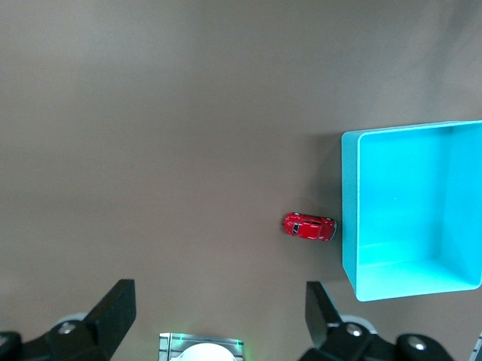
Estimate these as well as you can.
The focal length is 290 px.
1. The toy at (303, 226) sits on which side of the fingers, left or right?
From what I can see, right.
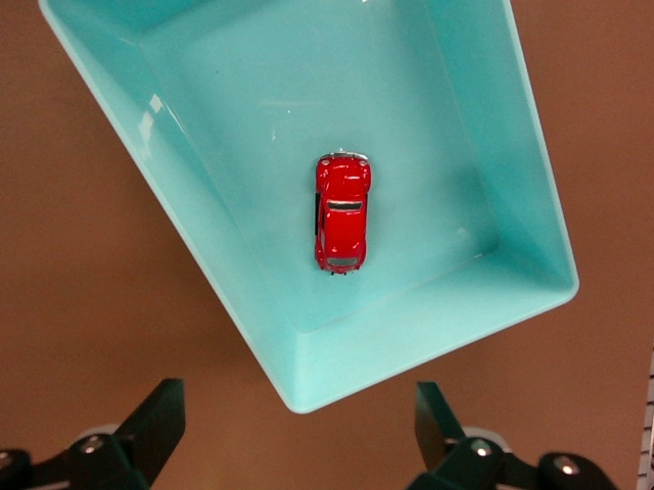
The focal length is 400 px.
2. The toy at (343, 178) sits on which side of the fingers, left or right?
From what I can see, right.
